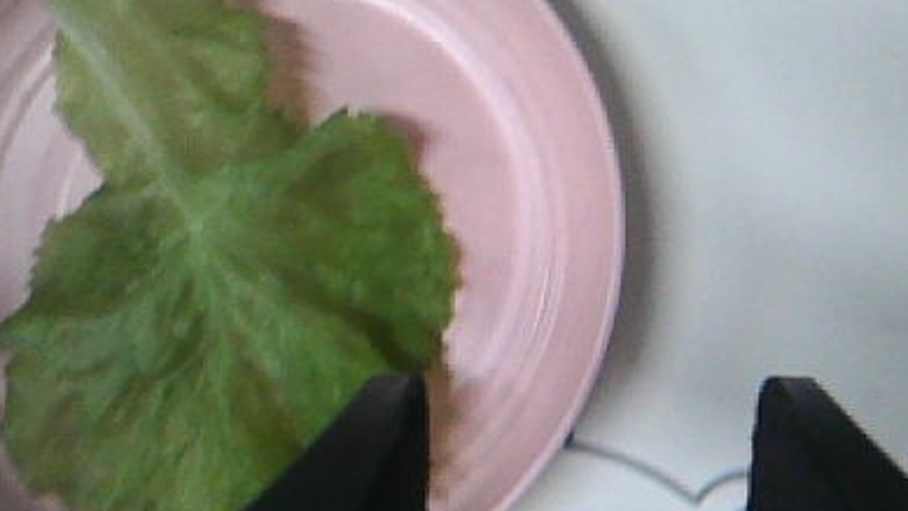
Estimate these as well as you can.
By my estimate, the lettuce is 28.8 centimetres from the camera.
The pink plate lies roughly 21.3 centimetres from the fingertips.
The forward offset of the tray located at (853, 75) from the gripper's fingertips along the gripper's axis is 19.0 centimetres.
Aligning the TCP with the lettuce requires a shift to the left.
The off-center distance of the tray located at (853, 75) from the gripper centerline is 7.1 centimetres to the right.
